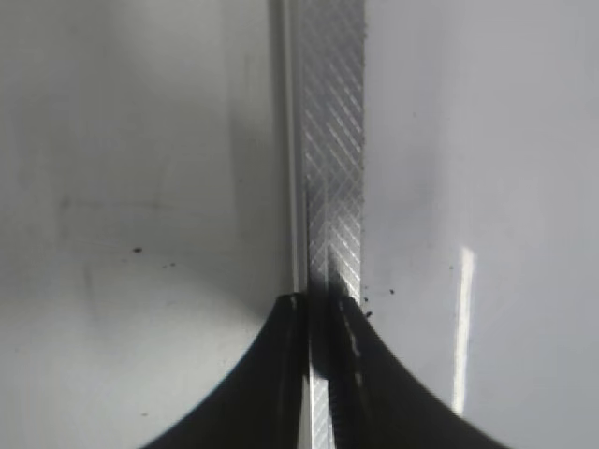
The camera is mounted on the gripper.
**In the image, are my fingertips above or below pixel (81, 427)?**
Above

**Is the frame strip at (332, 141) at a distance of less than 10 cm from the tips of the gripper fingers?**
Yep

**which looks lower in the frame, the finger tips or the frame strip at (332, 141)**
The finger tips

